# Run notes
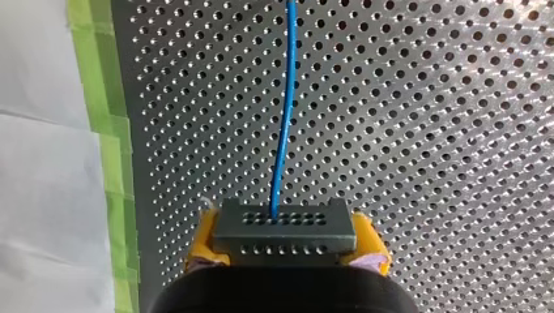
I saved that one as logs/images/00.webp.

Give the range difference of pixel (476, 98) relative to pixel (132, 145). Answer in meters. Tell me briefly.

Estimated -0.099 m.

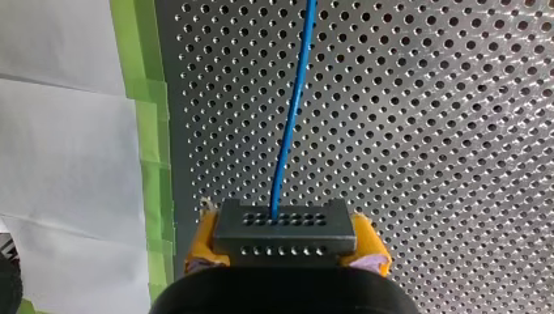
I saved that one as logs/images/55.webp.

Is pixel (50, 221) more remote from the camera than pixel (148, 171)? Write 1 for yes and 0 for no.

1

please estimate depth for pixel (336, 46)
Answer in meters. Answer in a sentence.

That's 0.394 m.

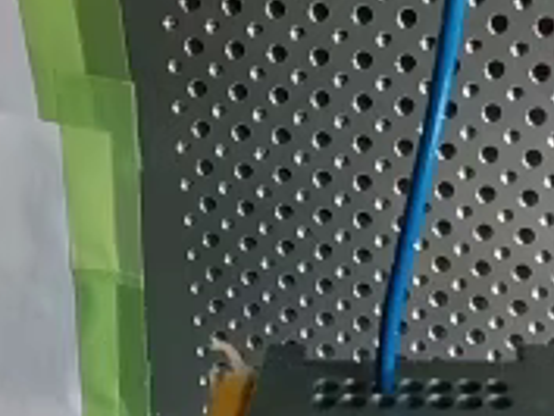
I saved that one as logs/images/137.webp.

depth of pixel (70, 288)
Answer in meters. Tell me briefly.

Roughly 0.536 m from the viewpoint.

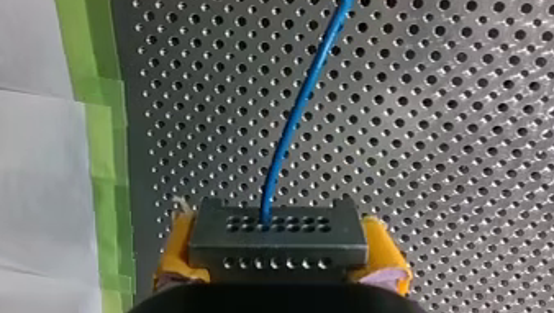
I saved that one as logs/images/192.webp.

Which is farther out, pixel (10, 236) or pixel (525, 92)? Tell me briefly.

Pixel (10, 236).

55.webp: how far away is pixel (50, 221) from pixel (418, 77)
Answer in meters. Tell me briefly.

~0.574 m

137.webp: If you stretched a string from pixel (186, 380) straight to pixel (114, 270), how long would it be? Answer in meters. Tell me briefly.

Straight line: 0.075 m.

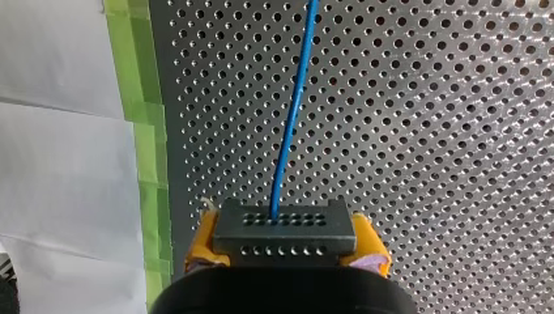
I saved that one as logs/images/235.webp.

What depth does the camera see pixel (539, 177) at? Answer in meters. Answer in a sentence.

It's roughly 0.421 m from the lens.

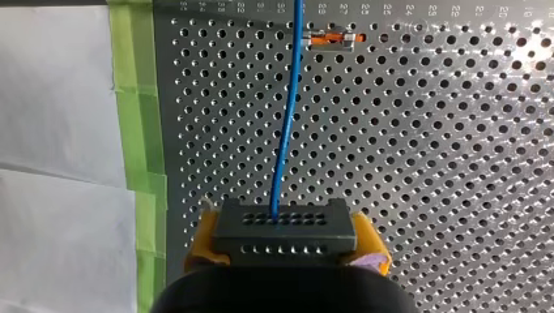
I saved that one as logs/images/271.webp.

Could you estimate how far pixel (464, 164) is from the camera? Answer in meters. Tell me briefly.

Looks like 0.396 m.

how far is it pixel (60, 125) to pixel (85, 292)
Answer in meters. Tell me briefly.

approx 0.245 m

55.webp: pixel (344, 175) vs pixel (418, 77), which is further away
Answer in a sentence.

Pixel (344, 175) is farther.

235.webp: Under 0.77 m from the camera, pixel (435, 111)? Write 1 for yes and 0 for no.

1

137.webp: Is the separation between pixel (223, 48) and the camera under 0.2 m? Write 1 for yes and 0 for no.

0

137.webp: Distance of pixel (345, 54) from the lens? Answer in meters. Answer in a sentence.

Its depth is about 0.432 m.

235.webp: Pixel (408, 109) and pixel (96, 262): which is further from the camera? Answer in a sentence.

Pixel (96, 262) is farther.

